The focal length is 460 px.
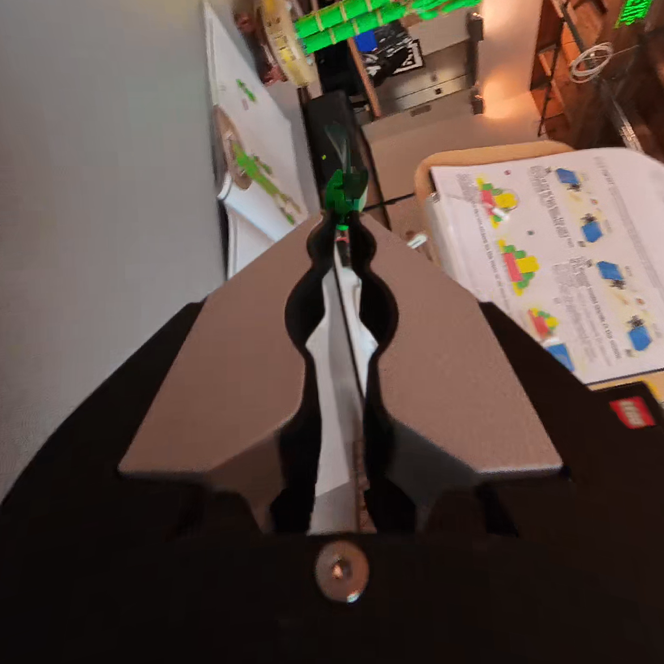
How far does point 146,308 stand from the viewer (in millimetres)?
207

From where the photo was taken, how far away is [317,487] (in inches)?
13.64

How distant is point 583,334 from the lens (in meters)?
0.499

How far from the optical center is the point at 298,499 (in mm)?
300

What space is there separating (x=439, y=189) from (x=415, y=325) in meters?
0.486

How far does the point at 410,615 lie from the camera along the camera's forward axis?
52mm

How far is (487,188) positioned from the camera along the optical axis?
0.538 m

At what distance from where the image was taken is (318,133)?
1.993 ft

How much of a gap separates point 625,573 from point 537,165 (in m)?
0.596

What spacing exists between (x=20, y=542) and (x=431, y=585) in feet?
0.164

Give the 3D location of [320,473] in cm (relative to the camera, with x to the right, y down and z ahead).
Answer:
(-0.7, 9.6, 35.5)

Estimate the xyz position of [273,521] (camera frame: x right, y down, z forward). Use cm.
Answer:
(-3.0, 9.7, 27.0)

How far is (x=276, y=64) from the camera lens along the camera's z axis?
1.403 feet

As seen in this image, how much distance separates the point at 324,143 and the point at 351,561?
2.046 feet

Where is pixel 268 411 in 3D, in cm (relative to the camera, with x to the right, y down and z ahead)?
(-1.0, 1.1, 7.6)

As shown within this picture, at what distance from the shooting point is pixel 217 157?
30.1 cm
